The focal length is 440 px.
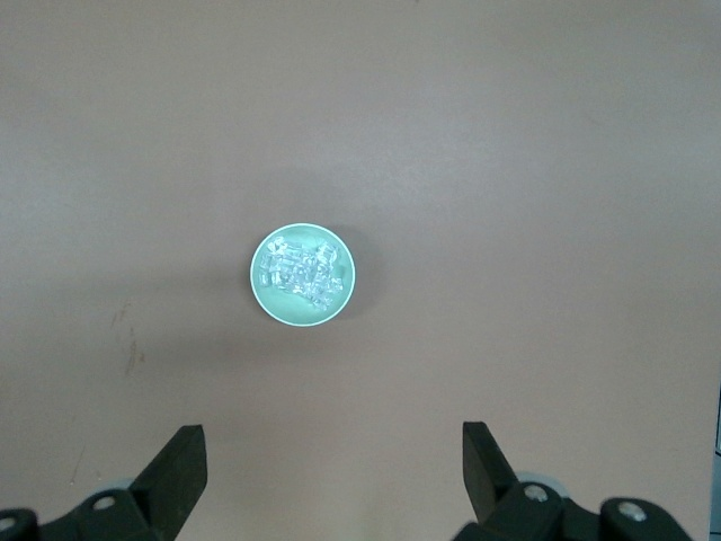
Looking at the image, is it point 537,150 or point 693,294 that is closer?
point 537,150

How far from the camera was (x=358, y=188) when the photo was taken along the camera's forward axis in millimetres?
603

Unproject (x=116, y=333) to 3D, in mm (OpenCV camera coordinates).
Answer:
(-345, 85, 607)

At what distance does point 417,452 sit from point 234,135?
52.9cm

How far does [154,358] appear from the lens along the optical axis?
615mm

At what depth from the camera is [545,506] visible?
99 mm

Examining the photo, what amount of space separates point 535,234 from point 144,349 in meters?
0.582

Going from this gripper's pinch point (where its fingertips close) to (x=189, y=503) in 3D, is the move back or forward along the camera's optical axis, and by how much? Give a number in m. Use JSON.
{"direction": "back", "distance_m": 0.030}

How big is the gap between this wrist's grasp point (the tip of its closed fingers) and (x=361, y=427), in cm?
51.6

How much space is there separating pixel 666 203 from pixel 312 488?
0.677 meters

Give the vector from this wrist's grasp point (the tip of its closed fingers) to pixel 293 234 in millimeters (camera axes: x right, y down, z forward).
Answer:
(-82, -110, 421)

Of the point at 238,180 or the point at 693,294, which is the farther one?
the point at 693,294

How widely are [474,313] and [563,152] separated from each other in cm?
26.2

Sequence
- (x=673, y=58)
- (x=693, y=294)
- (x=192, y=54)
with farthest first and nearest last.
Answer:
(x=693, y=294) > (x=673, y=58) > (x=192, y=54)

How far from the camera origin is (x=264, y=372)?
24.74 inches

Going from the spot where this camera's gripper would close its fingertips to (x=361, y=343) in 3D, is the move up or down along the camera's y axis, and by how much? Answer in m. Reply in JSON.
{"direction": "down", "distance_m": 0.043}

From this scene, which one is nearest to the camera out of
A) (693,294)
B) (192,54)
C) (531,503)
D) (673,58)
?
(531,503)

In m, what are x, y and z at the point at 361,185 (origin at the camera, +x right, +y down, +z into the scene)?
(-0.003, -0.120, 0.602)

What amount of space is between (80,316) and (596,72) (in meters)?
0.795

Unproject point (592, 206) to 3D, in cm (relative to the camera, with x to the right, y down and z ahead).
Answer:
(33.2, -9.5, 62.8)

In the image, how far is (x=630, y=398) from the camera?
0.674 m

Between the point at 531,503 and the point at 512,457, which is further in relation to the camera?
the point at 512,457

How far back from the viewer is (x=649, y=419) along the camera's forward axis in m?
0.681

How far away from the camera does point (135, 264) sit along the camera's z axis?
596 millimetres

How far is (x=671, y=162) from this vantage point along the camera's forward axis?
0.628 m

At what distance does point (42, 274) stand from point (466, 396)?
2.052 ft

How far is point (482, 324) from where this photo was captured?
0.641 m
